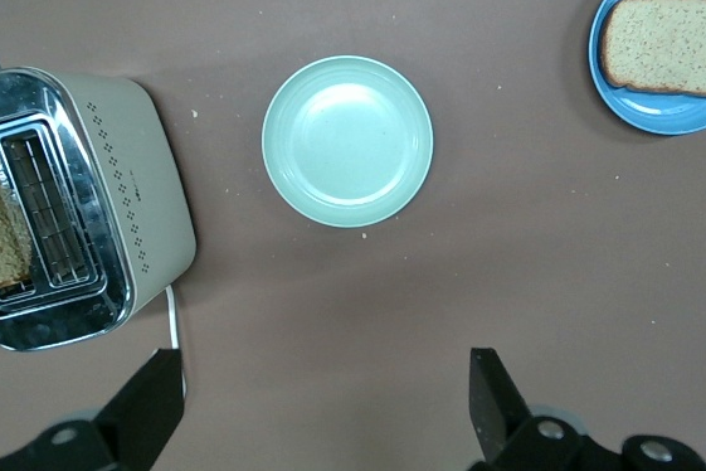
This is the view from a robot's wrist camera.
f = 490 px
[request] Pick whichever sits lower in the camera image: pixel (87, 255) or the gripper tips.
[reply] In the camera image, the gripper tips appear lower than pixel (87, 255).
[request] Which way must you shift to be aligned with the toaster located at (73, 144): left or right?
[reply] Relative to the gripper, the toaster located at (73, 144) is on the left.
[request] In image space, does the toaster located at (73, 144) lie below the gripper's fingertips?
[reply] No.
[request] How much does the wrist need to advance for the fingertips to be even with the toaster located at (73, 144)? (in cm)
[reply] Measured along the approach axis, the fingertips are short of the toaster located at (73, 144) by 25.7 centimeters.
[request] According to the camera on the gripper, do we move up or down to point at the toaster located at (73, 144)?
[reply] Going by the hand-eye camera, the hand must shift toward the toaster located at (73, 144) up.
